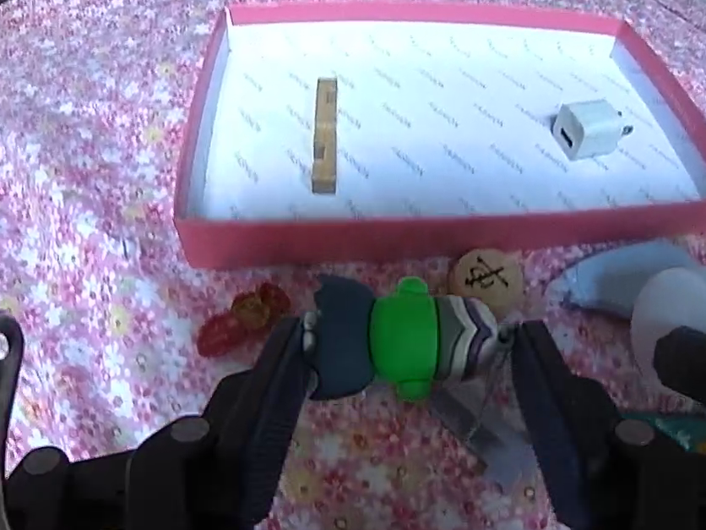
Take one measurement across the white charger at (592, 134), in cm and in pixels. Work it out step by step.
True size ~ 3.0 cm
Opposite edges: (587, 101), (596, 156)
Size in pixels = sqrt((596 - 587)**2 + (156 - 101)**2) = 56 px
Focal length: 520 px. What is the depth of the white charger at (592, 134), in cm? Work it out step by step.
Distance from the camera = focal length * true size / size in pixels = 520 * 3.0 / 56 = 27.9 cm
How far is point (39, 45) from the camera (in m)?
0.348
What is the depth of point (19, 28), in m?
0.360
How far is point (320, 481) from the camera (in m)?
0.161
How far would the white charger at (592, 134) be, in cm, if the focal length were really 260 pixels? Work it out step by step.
Distance from the camera = focal length * true size / size in pixels = 260 * 3.0 / 56 = 13.9 cm
